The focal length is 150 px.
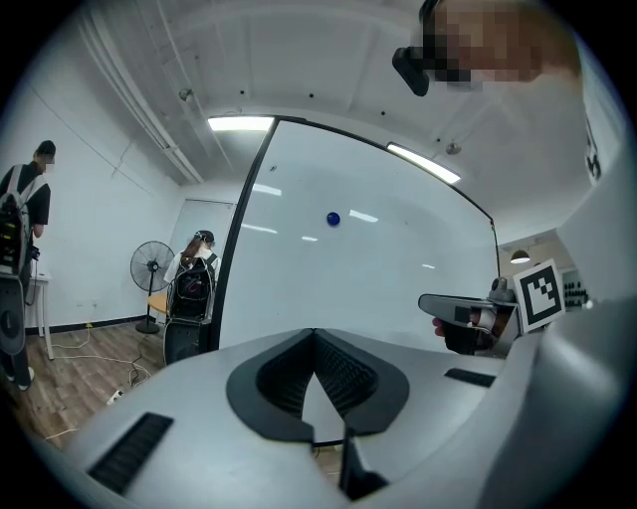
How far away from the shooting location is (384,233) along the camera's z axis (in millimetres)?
354

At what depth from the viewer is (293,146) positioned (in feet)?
1.135

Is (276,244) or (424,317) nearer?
(276,244)

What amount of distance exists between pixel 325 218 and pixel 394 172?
292mm

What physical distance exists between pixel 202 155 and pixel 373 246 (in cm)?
349.3

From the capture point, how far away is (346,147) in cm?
38.2

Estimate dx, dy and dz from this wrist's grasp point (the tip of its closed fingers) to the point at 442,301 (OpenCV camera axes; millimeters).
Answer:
(156, 10, 51)

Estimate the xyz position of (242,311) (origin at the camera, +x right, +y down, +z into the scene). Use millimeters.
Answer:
(-144, 110, 259)

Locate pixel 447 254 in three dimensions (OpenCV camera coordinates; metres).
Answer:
(0.415, 0.002, 0.397)

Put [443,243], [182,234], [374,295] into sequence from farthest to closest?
[182,234]
[443,243]
[374,295]

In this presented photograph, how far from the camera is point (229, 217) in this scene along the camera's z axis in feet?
7.982

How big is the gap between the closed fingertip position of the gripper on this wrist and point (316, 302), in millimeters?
186

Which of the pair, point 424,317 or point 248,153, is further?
point 248,153

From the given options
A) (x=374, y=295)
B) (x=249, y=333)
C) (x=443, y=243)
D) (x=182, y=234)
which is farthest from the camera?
(x=182, y=234)

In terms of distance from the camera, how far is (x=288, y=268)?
0.292 metres

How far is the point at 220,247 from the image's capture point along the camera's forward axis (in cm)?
232.1

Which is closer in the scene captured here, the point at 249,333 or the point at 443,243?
the point at 249,333

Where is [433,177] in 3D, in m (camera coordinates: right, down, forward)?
(0.442, -0.296, 0.457)

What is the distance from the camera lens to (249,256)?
0.280 metres

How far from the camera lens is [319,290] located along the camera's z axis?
29.7 centimetres

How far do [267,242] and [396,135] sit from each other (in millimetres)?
2780

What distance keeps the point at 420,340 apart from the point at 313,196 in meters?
0.465

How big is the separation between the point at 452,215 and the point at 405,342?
18.85 inches

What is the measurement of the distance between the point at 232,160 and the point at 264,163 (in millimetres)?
2866

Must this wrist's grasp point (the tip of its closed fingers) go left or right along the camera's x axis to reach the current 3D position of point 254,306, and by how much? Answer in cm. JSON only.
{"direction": "left", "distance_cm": 13.0}

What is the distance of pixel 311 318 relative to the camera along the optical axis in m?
0.283

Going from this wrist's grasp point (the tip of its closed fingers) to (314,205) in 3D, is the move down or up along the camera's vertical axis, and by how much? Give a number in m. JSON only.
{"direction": "up", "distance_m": 0.164}
